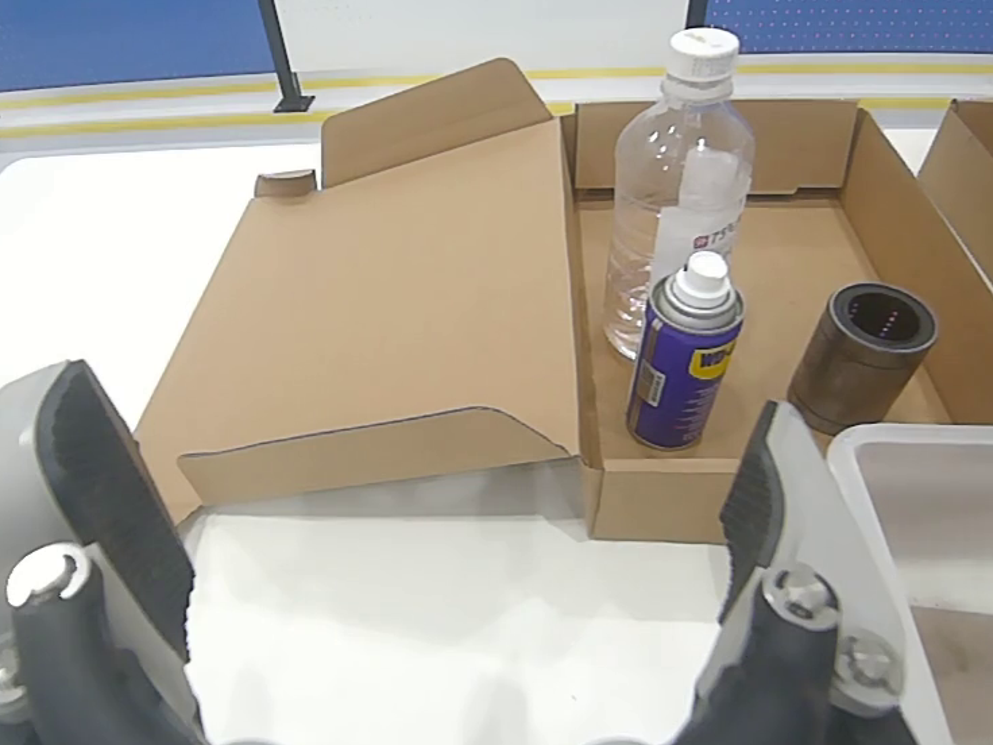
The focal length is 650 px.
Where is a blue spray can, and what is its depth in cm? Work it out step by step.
Position in the image: (694, 315)
Endpoints: (641, 340), (729, 359)
Span in pixels = sqrt((729 - 641)^2 + (359 - 340)^2) = 90 px
True span ≈ 4.1 cm
Distance = focal length * true span / span in pixels = 650 * 4.1 / 90 = 29.6 cm
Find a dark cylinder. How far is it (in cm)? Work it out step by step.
Position in the image: (873, 335)
Endpoints: (826, 432), (897, 289)
Span in pixels = sqrt((897 - 826)^2 + (432 - 289)^2) = 160 px
True span ≈ 8.2 cm
Distance = focal length * true span / span in pixels = 650 * 8.2 / 160 = 33.3 cm
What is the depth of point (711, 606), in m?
0.30
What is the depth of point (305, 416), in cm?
36.8
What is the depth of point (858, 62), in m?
2.23
